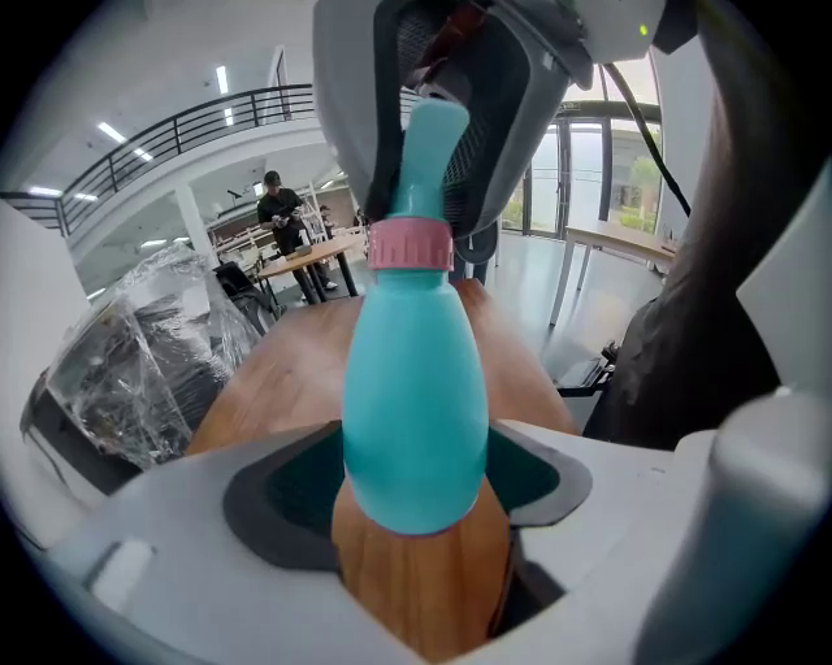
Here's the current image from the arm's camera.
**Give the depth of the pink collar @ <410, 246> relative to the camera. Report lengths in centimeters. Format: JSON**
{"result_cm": 7.3}

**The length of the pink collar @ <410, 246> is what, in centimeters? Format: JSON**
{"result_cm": 3.4}

